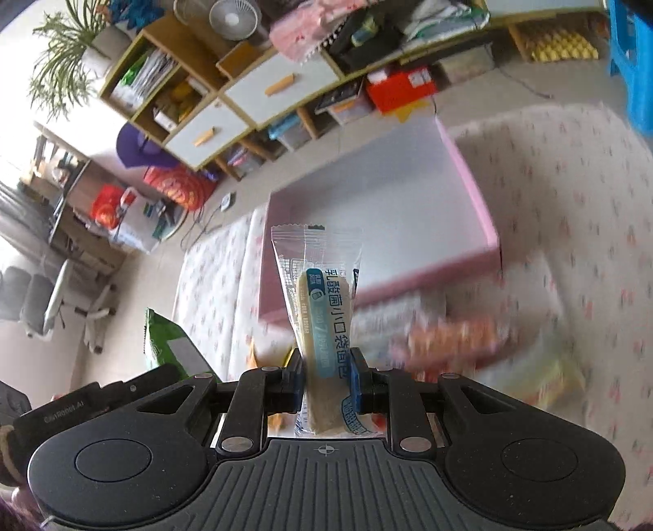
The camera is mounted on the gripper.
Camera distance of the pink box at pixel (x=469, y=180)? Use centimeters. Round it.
27 cm

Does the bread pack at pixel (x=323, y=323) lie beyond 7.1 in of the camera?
no

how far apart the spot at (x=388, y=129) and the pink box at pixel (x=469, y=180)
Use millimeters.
757 mm

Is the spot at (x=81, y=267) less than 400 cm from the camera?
yes

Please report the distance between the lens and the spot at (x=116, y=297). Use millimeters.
1862 mm

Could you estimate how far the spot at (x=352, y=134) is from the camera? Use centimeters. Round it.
100 cm

